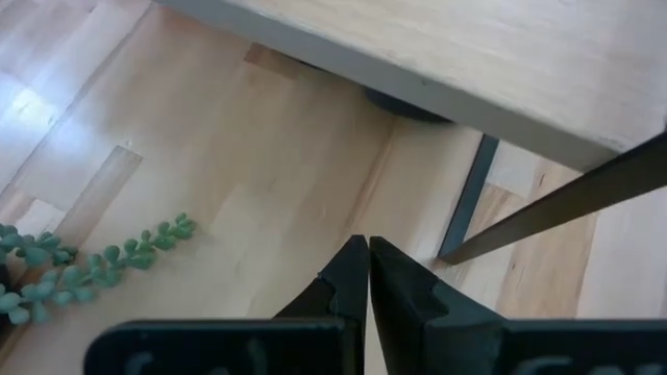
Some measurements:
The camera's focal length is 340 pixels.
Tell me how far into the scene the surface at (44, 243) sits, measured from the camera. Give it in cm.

~18.1 cm.

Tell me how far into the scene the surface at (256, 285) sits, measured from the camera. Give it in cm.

~19.8 cm.

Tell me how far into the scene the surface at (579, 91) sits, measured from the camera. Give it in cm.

~7.3 cm.

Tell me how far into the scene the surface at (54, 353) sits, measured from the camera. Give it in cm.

~18.2 cm.

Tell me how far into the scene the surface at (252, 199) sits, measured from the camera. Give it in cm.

~21.7 cm.

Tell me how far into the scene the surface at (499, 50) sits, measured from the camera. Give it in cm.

~7.6 cm.

